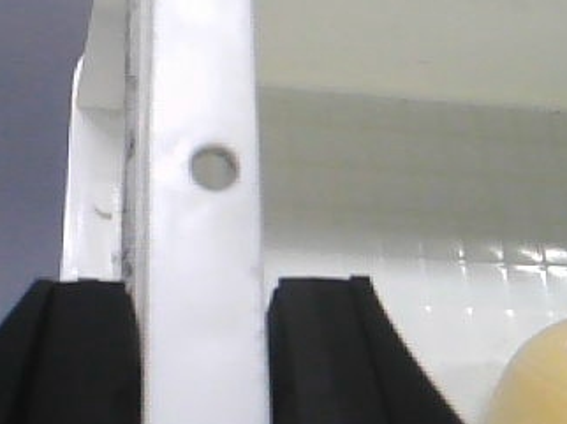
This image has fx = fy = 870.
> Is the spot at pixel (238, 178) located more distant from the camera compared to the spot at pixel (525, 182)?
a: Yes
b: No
b
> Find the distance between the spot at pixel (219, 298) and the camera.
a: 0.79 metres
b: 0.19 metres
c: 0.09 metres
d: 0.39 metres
c
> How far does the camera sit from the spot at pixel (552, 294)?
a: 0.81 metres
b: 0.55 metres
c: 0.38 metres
c
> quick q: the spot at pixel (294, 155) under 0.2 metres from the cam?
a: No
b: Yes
a
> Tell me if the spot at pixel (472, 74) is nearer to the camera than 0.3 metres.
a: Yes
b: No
b
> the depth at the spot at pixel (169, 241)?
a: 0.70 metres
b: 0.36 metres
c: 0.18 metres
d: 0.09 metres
d
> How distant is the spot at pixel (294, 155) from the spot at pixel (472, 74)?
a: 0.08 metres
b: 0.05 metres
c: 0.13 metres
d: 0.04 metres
a
